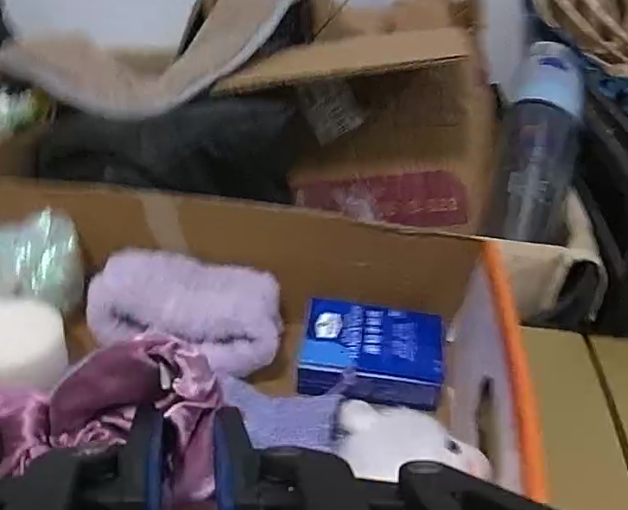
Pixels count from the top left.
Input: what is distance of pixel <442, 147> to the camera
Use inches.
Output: 20.8 inches, roughly.
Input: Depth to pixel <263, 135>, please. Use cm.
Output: It's about 41.5 centimeters away.
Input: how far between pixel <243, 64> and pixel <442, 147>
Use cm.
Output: My estimate is 17.8 centimeters.
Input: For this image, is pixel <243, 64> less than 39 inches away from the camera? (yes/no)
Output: yes
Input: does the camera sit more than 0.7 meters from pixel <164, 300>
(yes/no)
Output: no
